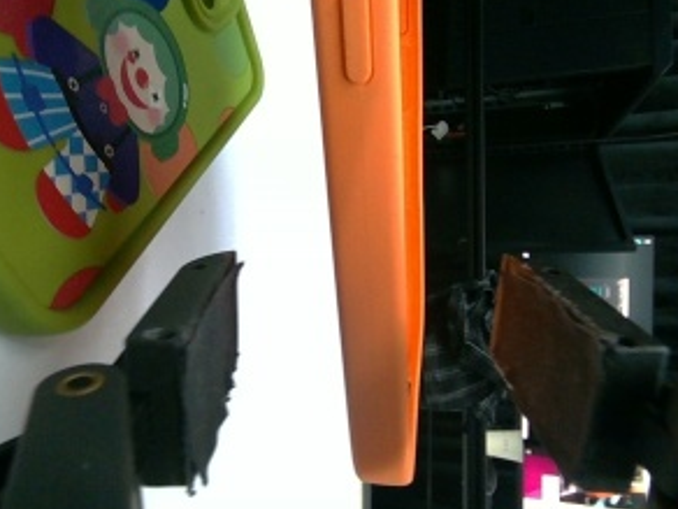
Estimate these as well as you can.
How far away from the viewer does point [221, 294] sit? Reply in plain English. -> Point [221, 294] appears at a camera distance of 8.5 centimetres.
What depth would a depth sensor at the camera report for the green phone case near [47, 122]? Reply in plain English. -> The depth at the green phone case near [47, 122] is 10.9 centimetres.
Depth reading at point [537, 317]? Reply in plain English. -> Measured from the camera, point [537, 317] is 8.7 centimetres away.
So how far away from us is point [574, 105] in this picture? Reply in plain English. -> Along the camera's viewing axis, point [574, 105] is 163.0 centimetres out.
